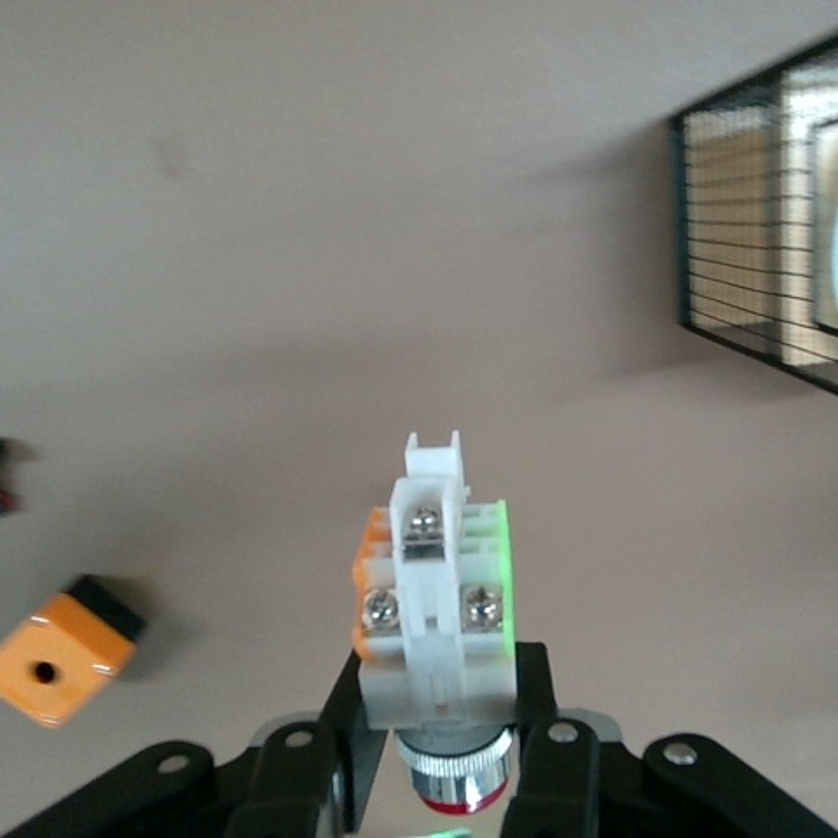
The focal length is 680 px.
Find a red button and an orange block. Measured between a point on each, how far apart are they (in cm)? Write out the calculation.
Red button: at (437, 603), depth ≈ 12.4 cm
Orange block: at (56, 655), depth ≈ 50.6 cm
Gap in the image plane ≈ 34.9 cm
Depth gap = 50.6 - 12.4 = 38.2 cm
Total distance = √(gap in the image plane² + depth gap²) = √(34.9² + 38.2²) = 51.7 cm
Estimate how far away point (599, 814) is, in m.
0.105
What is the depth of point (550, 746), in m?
0.113
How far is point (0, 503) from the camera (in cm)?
52.6
